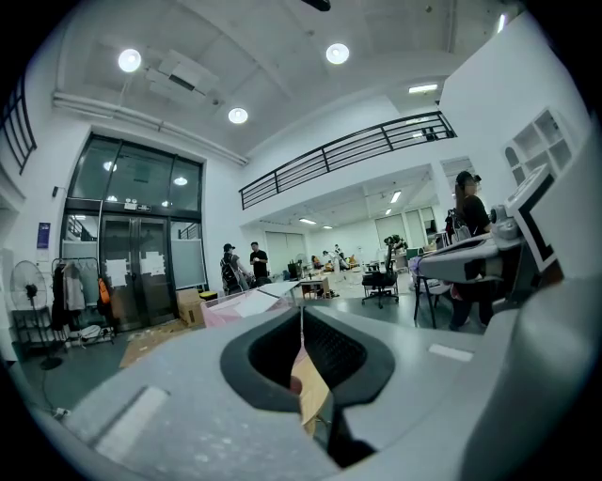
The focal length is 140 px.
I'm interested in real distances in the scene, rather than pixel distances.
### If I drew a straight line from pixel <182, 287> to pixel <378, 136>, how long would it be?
5.87 m

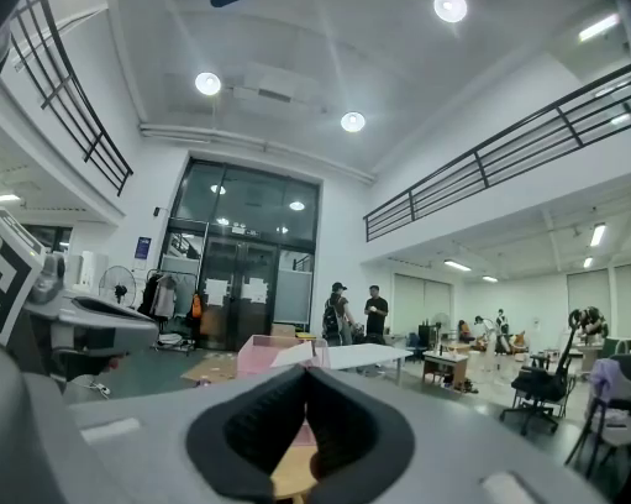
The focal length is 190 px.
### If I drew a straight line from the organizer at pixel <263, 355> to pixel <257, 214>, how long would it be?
4.03 m

